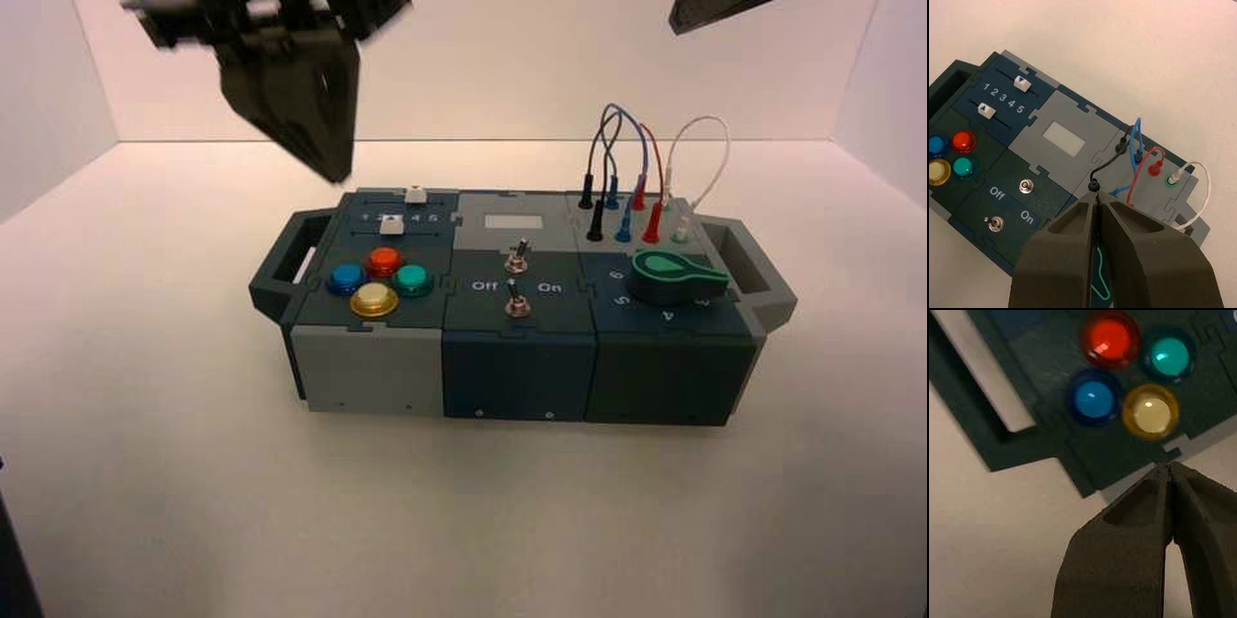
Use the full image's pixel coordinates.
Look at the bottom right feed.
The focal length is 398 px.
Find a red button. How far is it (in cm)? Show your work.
Position in the image: (1110, 339)
Endpoints: (1081, 339), (1140, 339)
Apparent span = 1140 - 1081 = 59 px
Real span ≈ 3.2 cm
Distance = focal length * real span / apparent span = 398 * 3.2 / 59 = 21.6 cm
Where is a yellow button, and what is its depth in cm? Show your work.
Position in the image: (1150, 413)
Endpoints: (1147, 441), (1154, 383)
Apparent span = sqrt((1154 - 1147)^2 + (441 - 383)^2) = 58 px
Real span ≈ 3.3 cm
Distance = focal length * real span / apparent span = 398 * 3.3 / 58 = 22.6 cm
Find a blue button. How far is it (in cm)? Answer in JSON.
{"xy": [1094, 398], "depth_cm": 21.5}
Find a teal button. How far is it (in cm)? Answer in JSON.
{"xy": [1168, 356], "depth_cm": 21.5}
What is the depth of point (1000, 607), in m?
0.334
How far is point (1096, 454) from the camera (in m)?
0.230
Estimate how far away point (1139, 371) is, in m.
0.224
